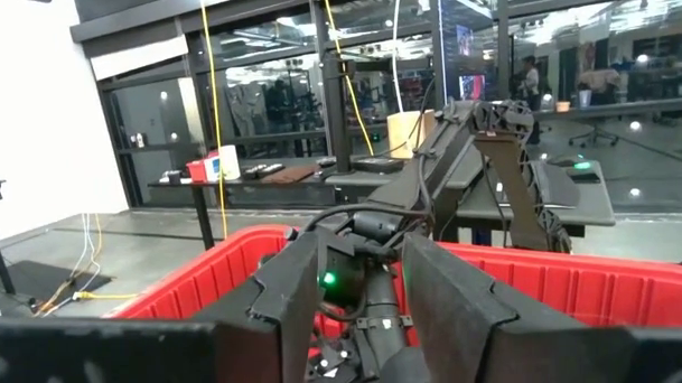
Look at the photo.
Q1. Is the bin seen at (610, 291) found on the right side of the jaws from the camera's view? (yes/no)
A1. Yes.

Q2. How far back from the lens is the bin seen at (610, 291)?
A2. Approx. 0.383m.

Q3. wrist view, how much up or down to line the jaws with the bin seen at (610, 291)?
A3. Down 0.183m.

